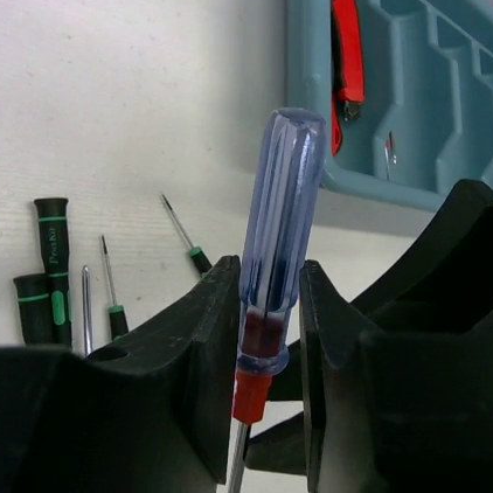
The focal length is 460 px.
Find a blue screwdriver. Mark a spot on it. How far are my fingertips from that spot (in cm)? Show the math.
Where the fingertips would meet: pixel (268, 269), depth ≈ 14.9 cm
Blue screwdriver: pixel (292, 148), depth ≈ 12.2 cm
Forward = object depth − fingertip depth = 12.2 − 14.9 = -2.7 cm
Right of the fingertips ≈ 0.7 cm
Down from the fingertips ≈ -3.5 cm
Straight-line distance = √(forward² + right² + down²) = √((-2.7)² + 0.7² + (-3.5)²) = 4.5 cm
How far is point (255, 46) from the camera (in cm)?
43.3
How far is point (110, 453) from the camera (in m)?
0.052
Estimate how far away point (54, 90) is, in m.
0.301
